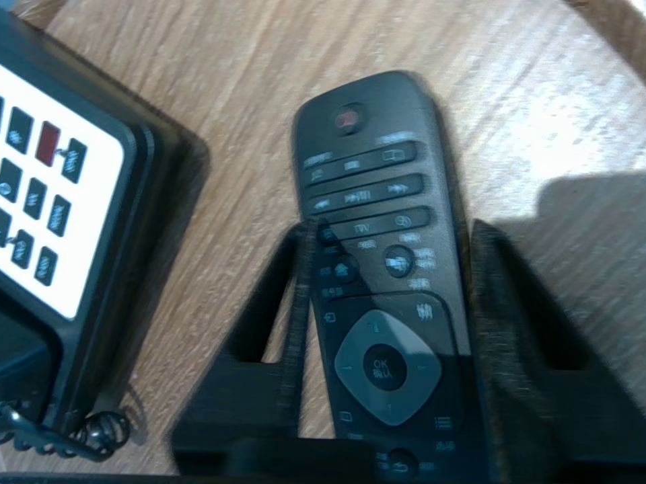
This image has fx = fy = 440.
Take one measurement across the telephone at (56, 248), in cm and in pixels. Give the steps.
True size ≈ 16.0 cm
Edge pixels: (56, 43), (56, 451)
Size in pixels = 451 - 43 = 408 px
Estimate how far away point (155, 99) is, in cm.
17.9
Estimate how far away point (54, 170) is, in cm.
15.5
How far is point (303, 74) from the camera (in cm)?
15.1
